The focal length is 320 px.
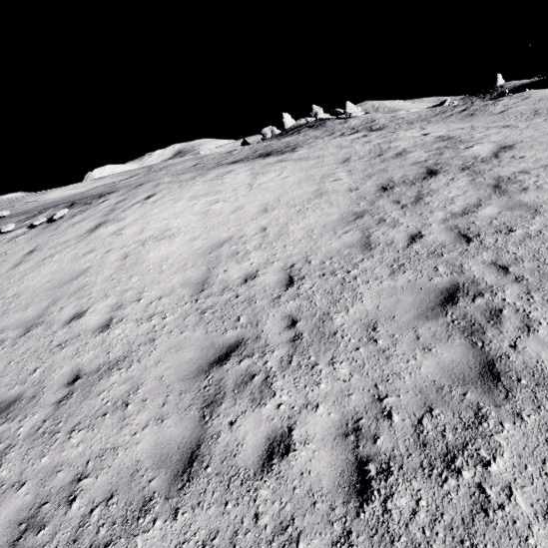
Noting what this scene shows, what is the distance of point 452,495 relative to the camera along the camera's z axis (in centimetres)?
327

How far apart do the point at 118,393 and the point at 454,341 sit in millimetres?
5441

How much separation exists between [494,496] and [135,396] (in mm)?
4880

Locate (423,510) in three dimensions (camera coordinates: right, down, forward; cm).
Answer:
(149, 235, 322)

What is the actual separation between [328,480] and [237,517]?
108 centimetres

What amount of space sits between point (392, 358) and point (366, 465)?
5.43 ft

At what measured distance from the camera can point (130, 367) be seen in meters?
5.80

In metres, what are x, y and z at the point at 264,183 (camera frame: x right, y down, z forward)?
(-0.42, -3.75, 13.11)

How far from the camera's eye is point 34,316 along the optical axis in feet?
25.5

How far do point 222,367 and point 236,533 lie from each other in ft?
7.69

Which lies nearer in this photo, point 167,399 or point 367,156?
point 167,399

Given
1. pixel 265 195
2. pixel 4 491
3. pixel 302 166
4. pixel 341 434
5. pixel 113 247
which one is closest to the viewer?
pixel 341 434

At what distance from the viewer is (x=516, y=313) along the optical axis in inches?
200

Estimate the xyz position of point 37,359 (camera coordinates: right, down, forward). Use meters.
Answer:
(-4.84, 1.75, 6.51)

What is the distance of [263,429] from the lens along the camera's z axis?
14.1 ft

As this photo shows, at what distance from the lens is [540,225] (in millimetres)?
7134

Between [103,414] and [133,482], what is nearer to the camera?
[133,482]

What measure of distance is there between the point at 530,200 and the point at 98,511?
427 inches

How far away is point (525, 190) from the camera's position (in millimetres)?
8795

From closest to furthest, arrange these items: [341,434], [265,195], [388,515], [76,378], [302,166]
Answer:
1. [388,515]
2. [341,434]
3. [76,378]
4. [265,195]
5. [302,166]

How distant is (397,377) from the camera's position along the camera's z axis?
4.55m

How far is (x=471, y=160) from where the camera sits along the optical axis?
12.3 metres

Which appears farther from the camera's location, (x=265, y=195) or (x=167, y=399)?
(x=265, y=195)
